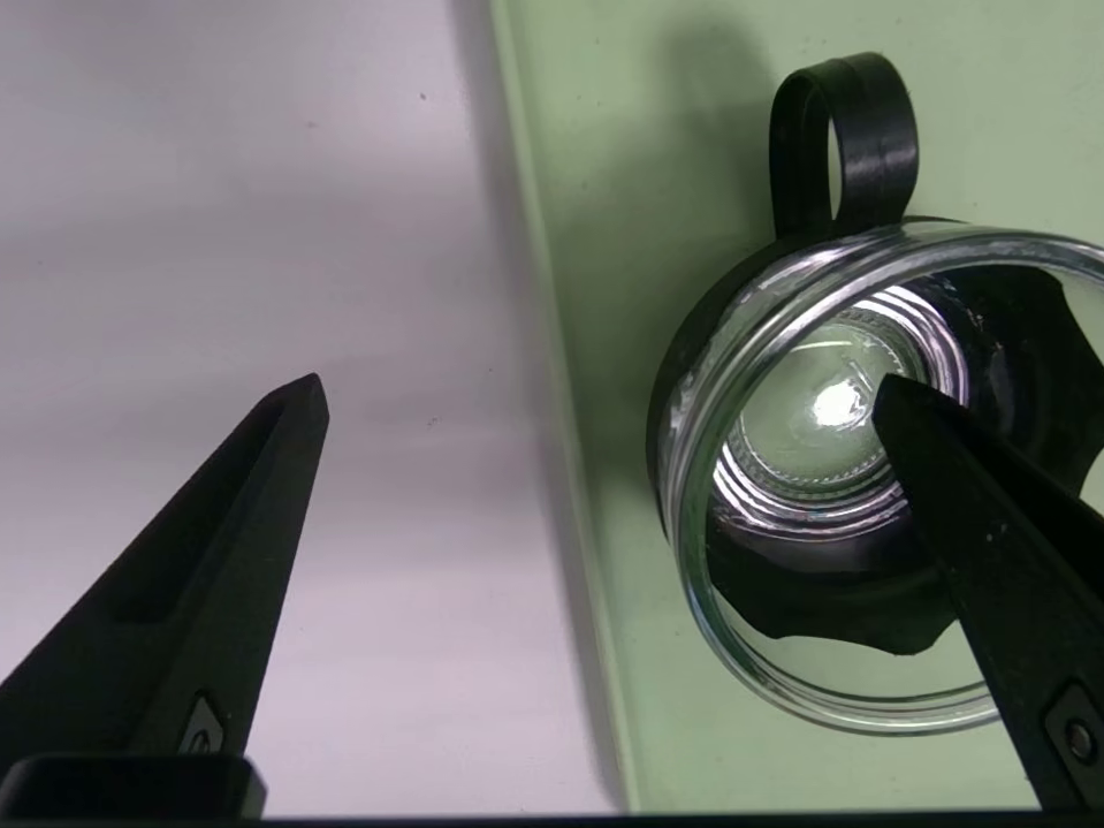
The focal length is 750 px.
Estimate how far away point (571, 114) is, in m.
0.13
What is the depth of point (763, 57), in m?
0.13
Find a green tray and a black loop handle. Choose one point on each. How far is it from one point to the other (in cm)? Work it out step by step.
Green tray: at (1099, 105), depth: about 13.3 cm
Black loop handle: at (844, 93), depth: about 9.9 cm
Difference in the image plane: about 6.2 cm
Depth difference = 13.3 - 9.9 = 3.4 cm
Distance = sqrt(difference in the image plane^2 + depth difference^2) = sqrt(6.2^2 + 3.4^2) = 7.1 cm
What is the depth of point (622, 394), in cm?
15.0
